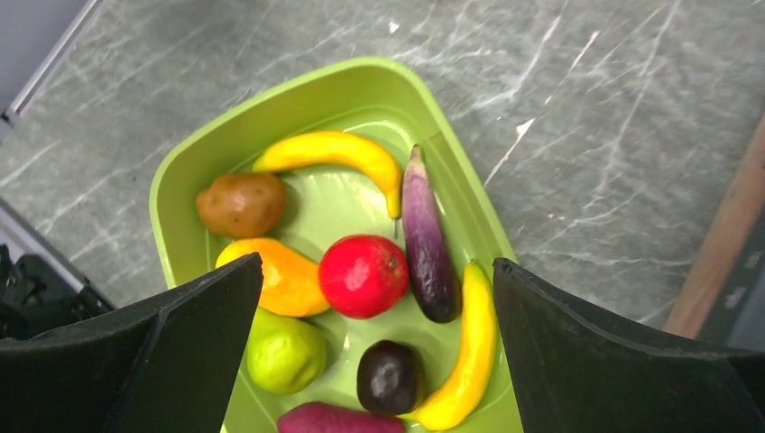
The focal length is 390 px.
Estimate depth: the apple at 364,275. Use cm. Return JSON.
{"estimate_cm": 32.5}
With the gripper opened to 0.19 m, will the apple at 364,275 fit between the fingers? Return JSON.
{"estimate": true}
